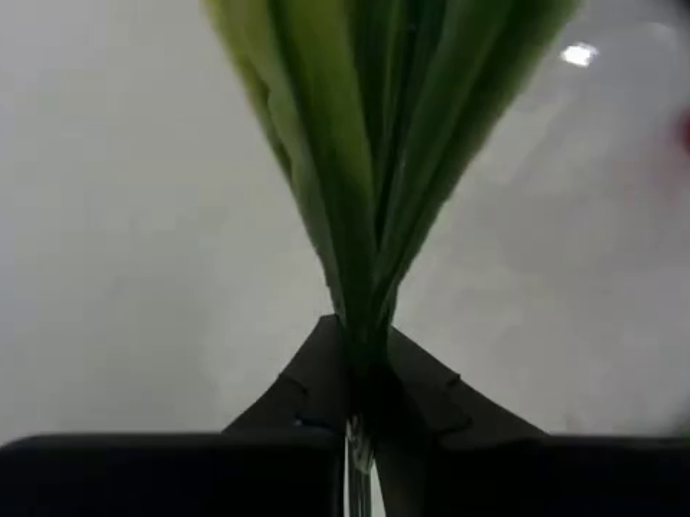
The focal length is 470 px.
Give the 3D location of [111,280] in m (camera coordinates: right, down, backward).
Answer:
(-0.119, 0.011, -0.230)

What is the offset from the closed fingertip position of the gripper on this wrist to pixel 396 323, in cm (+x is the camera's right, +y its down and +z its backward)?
(2.7, 2.0, -17.6)

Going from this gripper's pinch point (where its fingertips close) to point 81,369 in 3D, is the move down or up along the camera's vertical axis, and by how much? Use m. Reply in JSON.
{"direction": "down", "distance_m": 0.033}

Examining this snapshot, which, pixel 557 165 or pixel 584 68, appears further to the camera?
pixel 584 68

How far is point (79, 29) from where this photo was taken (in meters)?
0.259

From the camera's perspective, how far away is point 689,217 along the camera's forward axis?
42.8 cm

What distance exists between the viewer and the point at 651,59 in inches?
18.87

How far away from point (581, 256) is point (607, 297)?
0.119ft

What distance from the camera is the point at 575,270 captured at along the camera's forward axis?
0.356 metres

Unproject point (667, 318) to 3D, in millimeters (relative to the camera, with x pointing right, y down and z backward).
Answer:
(254, 47, -380)

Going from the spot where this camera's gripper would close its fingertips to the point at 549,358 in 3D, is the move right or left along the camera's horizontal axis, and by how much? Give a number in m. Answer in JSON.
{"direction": "right", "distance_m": 0.135}

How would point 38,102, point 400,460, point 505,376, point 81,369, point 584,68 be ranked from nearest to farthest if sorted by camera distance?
point 400,460 → point 81,369 → point 38,102 → point 505,376 → point 584,68

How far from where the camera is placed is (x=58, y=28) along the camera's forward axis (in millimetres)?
254

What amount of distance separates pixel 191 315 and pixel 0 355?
0.088 m

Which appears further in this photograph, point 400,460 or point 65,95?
point 65,95

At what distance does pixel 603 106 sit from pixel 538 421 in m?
0.288

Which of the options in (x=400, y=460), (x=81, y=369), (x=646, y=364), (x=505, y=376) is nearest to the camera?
(x=400, y=460)

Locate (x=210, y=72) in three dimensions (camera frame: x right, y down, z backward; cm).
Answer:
(-8.4, -11.5, -28.4)

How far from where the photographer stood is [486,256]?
327 mm

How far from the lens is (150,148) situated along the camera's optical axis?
0.256 meters

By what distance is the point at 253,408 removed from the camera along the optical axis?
6.5 centimetres

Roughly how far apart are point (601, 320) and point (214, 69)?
322mm

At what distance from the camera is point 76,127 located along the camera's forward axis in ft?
0.800

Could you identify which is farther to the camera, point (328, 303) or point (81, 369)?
point (328, 303)

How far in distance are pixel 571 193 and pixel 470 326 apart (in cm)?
15.4

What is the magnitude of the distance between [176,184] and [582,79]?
1.210 ft

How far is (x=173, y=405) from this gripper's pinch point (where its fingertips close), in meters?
0.155
